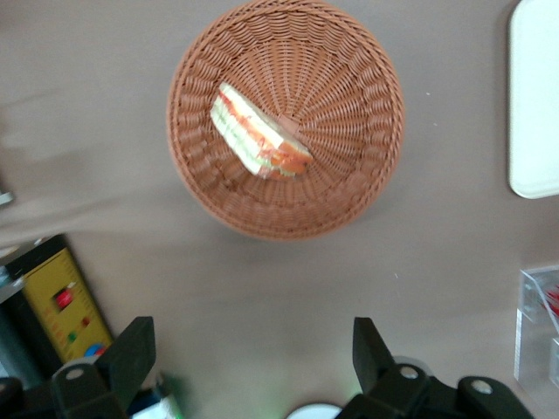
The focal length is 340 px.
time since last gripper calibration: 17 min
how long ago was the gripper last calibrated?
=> 17 minutes ago
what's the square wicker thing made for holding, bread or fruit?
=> The wicker thing is round, not square, and it's holding a sandwich-like item.
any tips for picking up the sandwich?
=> Grip it gently across its sides so the bread doesn't squash and the filling stays in.
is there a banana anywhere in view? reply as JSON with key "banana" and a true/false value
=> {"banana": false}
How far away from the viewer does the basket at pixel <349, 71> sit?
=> 43.3 cm
